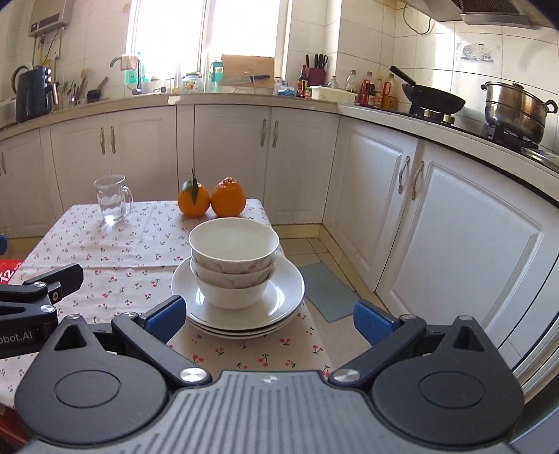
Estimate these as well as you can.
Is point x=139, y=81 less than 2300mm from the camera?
yes
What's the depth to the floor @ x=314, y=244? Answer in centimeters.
158cm
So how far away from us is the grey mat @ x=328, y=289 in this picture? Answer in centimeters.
124cm
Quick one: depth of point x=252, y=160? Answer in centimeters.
131cm
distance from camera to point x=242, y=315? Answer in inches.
13in
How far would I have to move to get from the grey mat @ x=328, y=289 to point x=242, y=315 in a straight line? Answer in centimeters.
99cm
